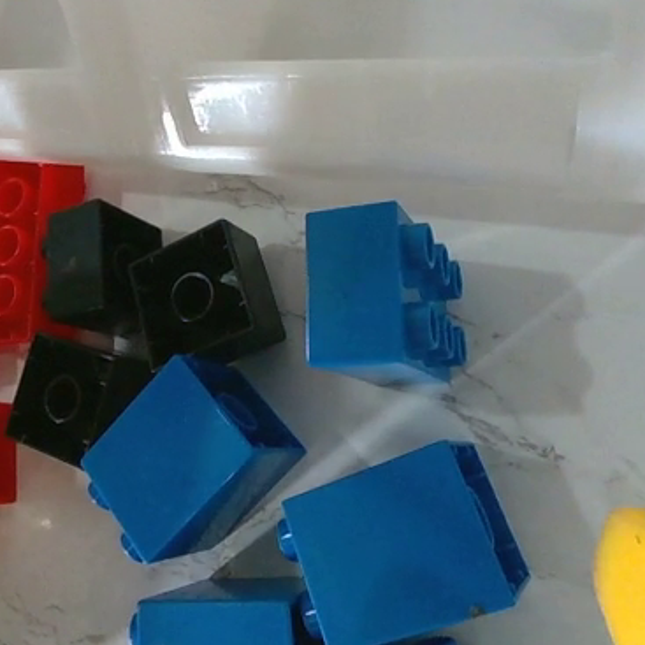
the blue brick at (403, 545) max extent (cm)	5
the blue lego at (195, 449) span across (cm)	5
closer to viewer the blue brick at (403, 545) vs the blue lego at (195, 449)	blue brick
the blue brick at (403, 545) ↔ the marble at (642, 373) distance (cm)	7
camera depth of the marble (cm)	15
